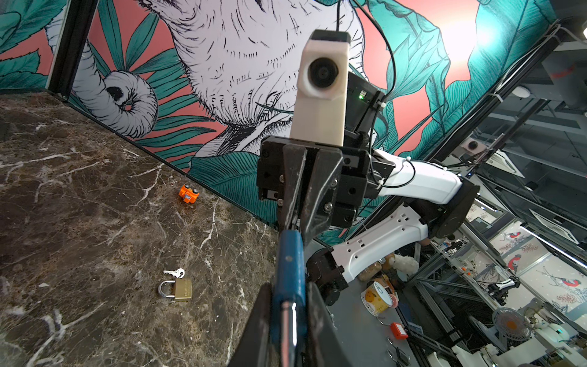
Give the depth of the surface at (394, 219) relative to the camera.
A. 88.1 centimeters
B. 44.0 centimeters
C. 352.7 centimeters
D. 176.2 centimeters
B.
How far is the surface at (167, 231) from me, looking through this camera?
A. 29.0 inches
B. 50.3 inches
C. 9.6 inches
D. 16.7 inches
D.
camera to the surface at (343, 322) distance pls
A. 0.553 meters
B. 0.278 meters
A.
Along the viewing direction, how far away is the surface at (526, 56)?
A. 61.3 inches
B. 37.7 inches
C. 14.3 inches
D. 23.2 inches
D.
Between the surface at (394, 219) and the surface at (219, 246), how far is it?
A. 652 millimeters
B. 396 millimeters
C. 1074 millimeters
B.
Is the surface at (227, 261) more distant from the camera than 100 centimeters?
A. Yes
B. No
B.
